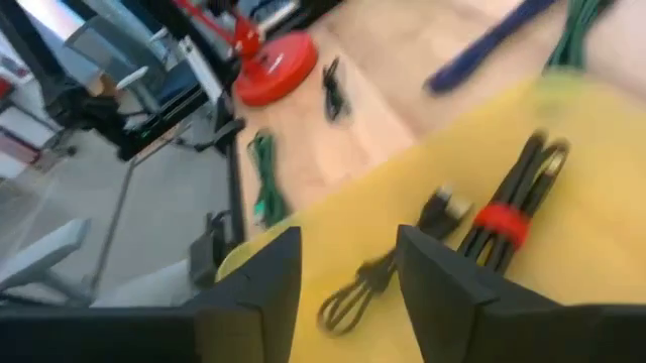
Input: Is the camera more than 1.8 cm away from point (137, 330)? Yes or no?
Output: yes
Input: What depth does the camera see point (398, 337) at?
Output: 20.7 cm
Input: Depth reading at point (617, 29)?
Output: 25.9 cm
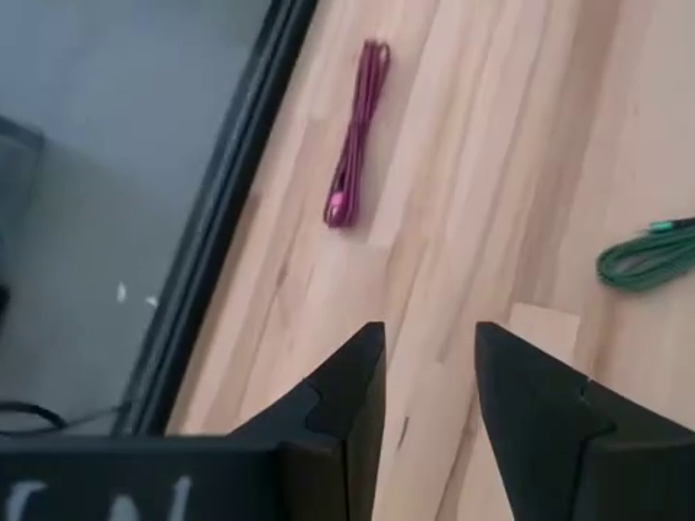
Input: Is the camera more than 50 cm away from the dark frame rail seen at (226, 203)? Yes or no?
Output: no
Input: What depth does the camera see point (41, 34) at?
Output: 283.4 cm
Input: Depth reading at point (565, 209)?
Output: 29.7 cm
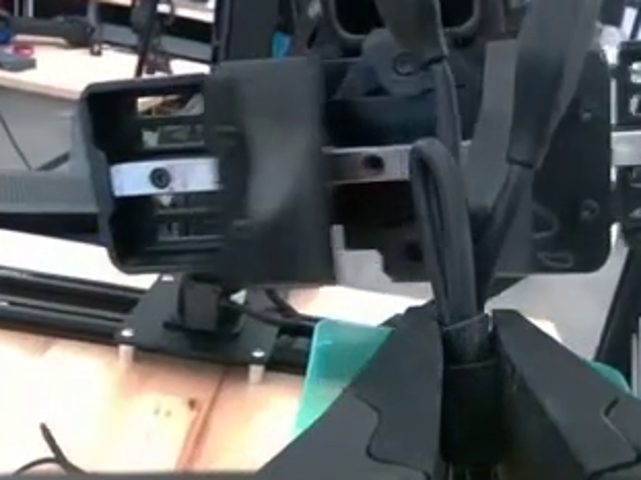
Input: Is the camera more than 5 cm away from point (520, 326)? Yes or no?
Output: yes
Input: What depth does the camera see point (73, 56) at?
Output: 223.7 cm
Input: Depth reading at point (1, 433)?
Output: 47.8 cm
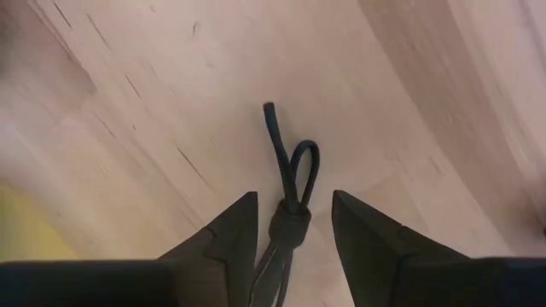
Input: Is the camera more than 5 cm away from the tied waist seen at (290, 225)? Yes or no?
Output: yes
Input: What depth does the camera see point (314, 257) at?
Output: 14.7 cm
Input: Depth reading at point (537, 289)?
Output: 3.6 cm
